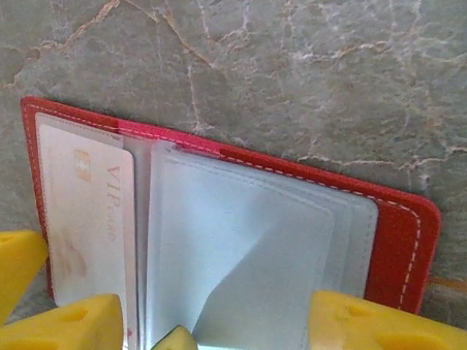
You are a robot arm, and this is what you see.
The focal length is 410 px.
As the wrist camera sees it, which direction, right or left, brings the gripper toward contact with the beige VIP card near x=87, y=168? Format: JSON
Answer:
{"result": "left"}
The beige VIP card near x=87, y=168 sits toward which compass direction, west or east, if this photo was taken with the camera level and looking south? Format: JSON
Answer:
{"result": "east"}
